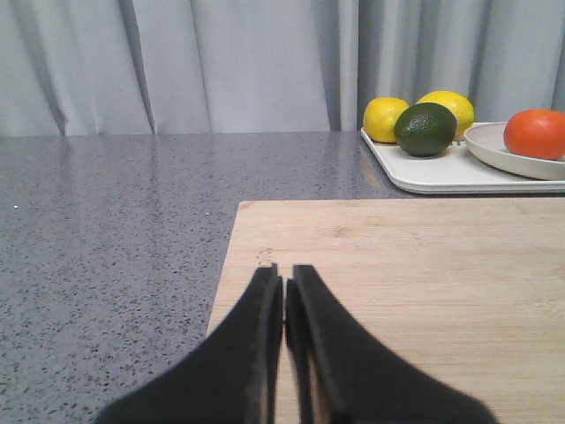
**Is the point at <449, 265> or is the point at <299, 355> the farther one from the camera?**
point at <449, 265>

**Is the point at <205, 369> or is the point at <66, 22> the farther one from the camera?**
point at <66, 22>

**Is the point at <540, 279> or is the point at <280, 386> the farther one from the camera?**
point at <540, 279>

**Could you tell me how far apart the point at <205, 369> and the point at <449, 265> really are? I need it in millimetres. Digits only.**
239

